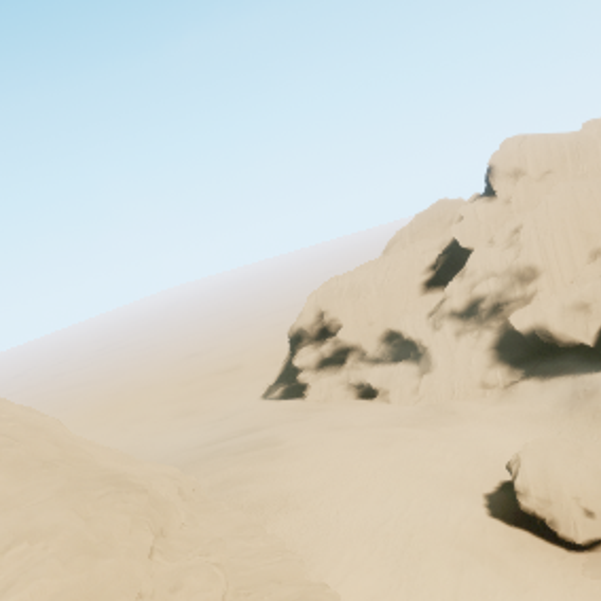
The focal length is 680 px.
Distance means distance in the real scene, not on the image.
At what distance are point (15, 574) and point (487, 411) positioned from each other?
57.5 meters

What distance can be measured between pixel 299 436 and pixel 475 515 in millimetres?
24216

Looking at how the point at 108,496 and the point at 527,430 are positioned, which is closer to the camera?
the point at 108,496

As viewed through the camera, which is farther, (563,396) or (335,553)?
(563,396)

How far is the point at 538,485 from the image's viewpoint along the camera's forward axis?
4262cm

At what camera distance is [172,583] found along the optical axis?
25417 mm

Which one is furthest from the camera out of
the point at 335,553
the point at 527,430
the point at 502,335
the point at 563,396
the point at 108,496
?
the point at 502,335

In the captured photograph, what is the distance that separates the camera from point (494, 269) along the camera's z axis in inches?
3244

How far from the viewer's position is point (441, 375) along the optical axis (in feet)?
267

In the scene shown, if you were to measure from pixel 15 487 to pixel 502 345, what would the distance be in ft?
212

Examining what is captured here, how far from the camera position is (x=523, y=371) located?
250 ft

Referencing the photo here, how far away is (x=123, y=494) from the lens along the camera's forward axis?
27.5 meters

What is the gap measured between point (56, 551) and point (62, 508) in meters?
2.34

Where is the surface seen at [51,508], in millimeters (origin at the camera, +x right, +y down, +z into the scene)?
(-9140, 7687, 23467)

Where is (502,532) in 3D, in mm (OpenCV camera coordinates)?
(12037, 14356, 42963)

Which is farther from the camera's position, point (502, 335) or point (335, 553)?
point (502, 335)

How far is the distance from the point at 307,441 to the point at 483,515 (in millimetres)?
21623

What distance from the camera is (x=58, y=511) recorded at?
23.3m

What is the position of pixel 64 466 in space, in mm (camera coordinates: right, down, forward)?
(-10903, 7710, 29616)

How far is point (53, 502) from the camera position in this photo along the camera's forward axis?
2484 cm

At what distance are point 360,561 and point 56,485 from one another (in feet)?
67.5

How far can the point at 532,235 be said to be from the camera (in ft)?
264

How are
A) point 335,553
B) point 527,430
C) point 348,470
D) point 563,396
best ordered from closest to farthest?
point 335,553 → point 348,470 → point 527,430 → point 563,396
